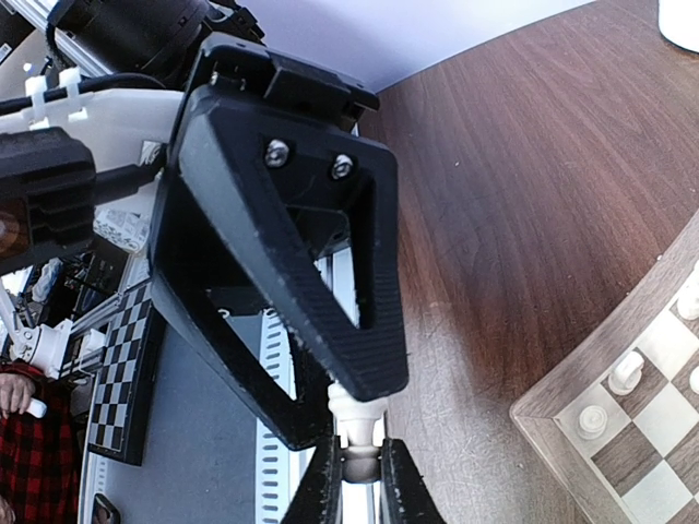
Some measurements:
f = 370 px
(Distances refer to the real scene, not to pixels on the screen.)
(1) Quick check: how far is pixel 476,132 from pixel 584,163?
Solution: Looks like 5 inches.
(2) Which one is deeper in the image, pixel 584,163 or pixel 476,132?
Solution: Farther: pixel 476,132
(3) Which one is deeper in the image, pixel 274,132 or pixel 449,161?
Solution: That's pixel 449,161.
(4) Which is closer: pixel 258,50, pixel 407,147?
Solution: The nearer one is pixel 258,50.
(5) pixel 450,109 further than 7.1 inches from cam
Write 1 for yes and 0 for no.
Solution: 1
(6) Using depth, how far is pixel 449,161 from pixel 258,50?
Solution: The distance is about 11 inches.
